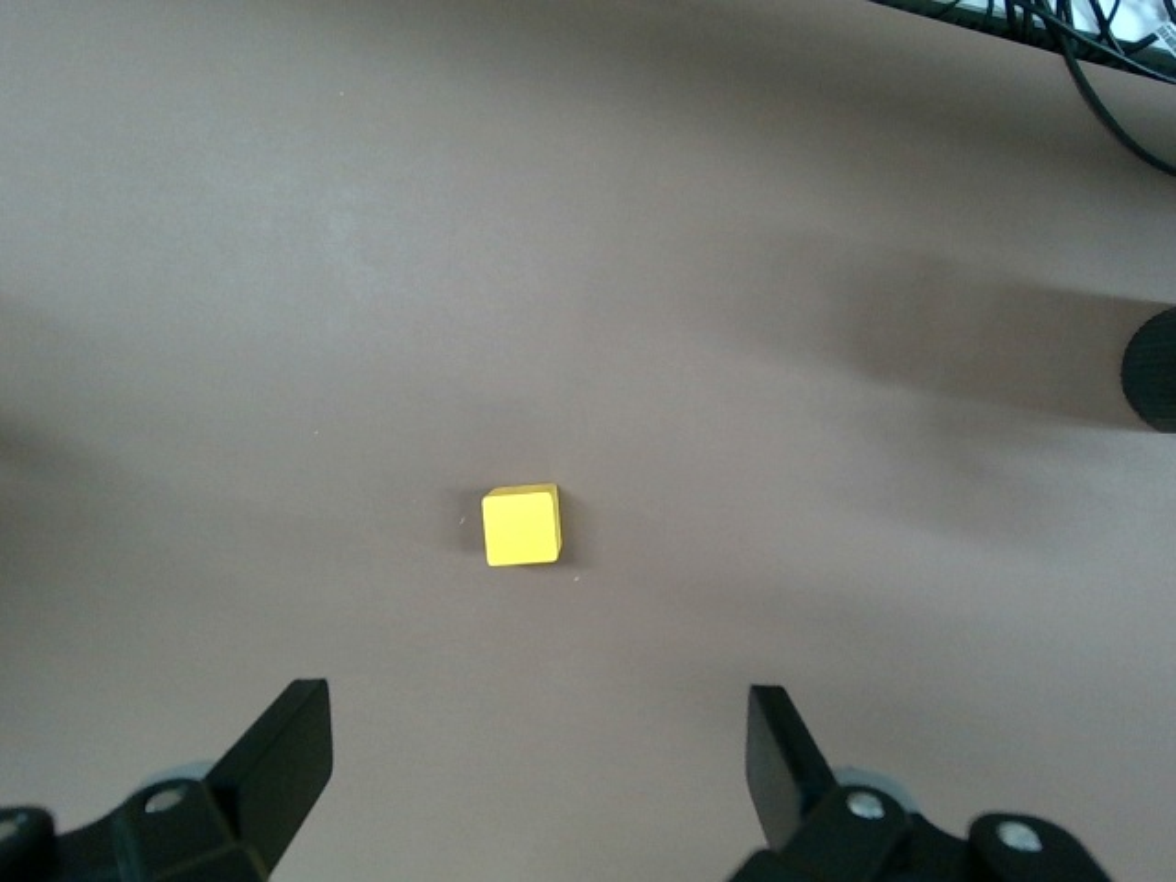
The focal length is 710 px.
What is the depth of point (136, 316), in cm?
54.2
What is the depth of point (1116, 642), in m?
0.54
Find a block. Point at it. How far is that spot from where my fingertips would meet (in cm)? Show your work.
Where the fingertips would meet: at (545, 702), depth ≈ 16.4 cm
Block: at (524, 526), depth ≈ 49.4 cm
Ahead = object depth − fingertip depth = 49.4 − 16.4 = 33.0 cm
Right of the fingertips ≈ -3.6 cm
Down from the fingertips ≈ -0.3 cm
Distance = √(ahead² + right² + down²) = √(33.0² + (-3.6)² + (-0.3)²) = 33.2 cm
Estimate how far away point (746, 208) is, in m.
0.52
